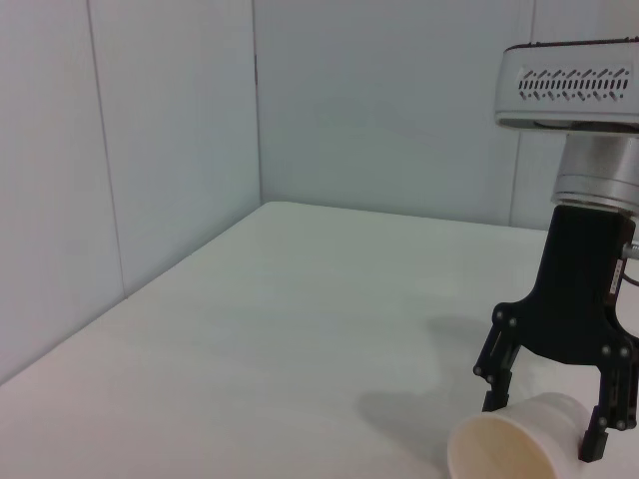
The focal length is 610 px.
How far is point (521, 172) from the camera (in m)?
0.862
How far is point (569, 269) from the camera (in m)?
0.367
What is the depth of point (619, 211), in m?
0.359
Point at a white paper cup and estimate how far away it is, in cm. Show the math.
Pixel: (529, 439)
Endpoints: (450, 436), (582, 436)
Size in pixels = 582 − 450 = 132 px
Physical size ≈ 8.0 cm
Distance = focal length × physical size / size in pixels = 610 × 8.0 / 132 = 37.0 cm
